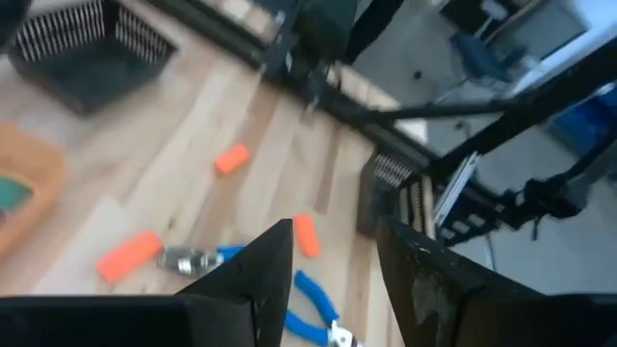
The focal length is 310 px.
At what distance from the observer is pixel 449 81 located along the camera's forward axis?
325.9 cm

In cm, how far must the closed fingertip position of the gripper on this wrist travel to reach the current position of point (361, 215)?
38.9

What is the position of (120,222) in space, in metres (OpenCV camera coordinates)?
(-0.197, 0.047, 0.323)

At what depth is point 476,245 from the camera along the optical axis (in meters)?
2.048

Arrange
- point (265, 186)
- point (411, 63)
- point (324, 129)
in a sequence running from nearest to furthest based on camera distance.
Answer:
point (265, 186) < point (324, 129) < point (411, 63)

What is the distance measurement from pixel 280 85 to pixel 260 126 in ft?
0.369

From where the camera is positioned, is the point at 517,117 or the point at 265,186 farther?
the point at 517,117

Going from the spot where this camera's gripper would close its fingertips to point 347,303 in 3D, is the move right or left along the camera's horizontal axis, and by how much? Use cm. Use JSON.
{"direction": "right", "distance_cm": 3.9}

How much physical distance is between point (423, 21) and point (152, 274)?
4327 mm

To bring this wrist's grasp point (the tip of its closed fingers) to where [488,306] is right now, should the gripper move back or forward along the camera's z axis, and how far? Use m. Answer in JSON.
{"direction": "back", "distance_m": 0.058}

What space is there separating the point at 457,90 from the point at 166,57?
9.603 feet

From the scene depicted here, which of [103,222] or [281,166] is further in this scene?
[281,166]

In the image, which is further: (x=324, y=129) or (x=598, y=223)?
(x=598, y=223)

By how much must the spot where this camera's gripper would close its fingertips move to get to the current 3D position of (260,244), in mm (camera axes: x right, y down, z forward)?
(-23, -1, -28)

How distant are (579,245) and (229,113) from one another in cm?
366.2

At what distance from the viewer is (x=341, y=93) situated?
0.612 metres

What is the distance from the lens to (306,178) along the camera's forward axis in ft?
1.594

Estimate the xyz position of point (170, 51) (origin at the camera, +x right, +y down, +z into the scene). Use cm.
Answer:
(-18.6, -16.6, 41.1)

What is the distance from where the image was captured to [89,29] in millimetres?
397

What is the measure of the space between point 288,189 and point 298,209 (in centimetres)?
3.3

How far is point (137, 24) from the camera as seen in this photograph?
41.5cm

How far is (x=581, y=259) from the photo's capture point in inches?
108.83

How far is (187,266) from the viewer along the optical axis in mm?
334

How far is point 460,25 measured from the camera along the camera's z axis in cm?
326.2

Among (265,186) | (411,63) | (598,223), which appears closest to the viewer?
(265,186)

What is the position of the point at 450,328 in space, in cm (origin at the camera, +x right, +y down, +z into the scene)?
(2.8, 3.1, 6.3)

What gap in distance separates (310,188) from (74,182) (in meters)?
0.293
